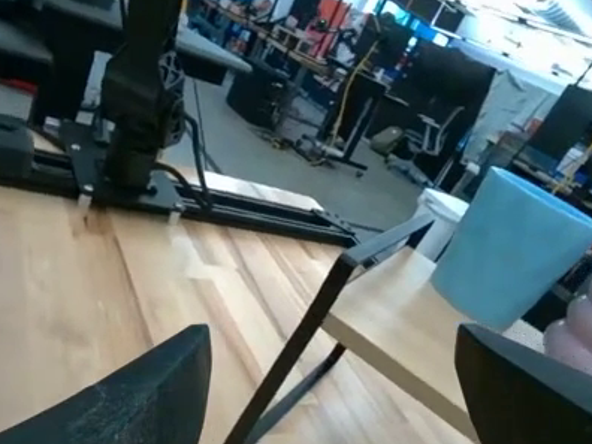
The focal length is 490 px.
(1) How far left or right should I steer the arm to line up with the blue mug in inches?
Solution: right 5.7 inches
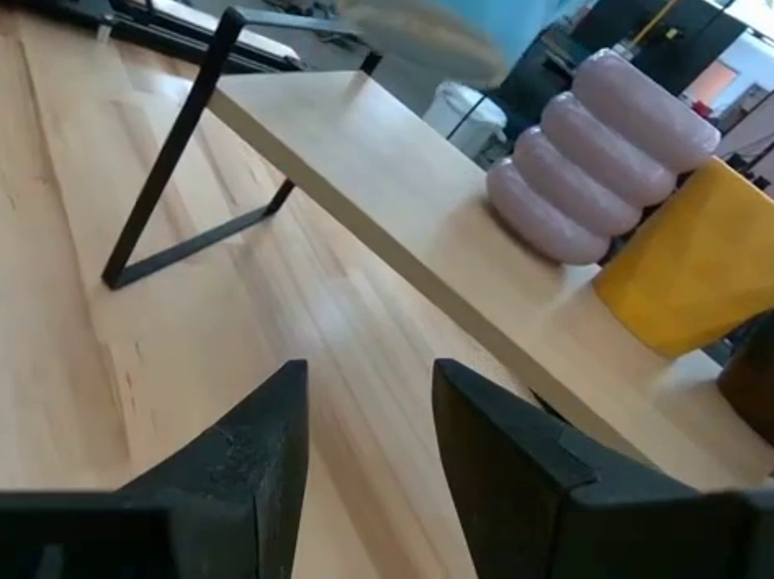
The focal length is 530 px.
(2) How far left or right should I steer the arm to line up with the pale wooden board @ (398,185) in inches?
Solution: right 1.1 inches
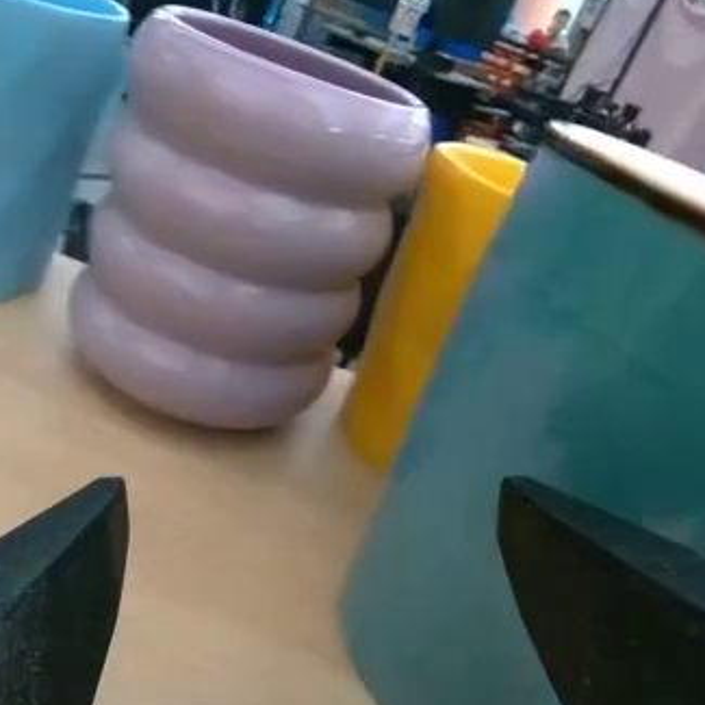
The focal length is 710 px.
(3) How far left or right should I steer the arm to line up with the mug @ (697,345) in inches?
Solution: right 2.0 inches
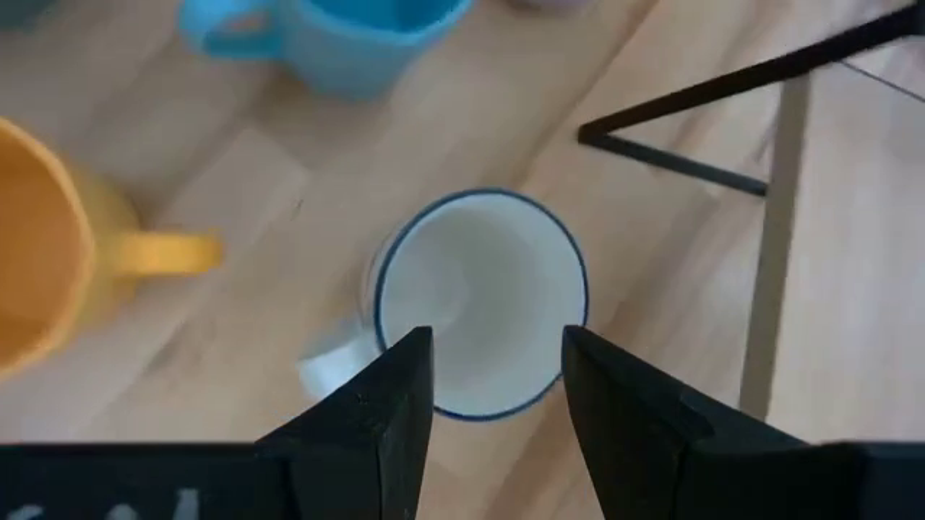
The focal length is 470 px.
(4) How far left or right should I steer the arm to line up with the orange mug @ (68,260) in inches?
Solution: left 7.4 inches
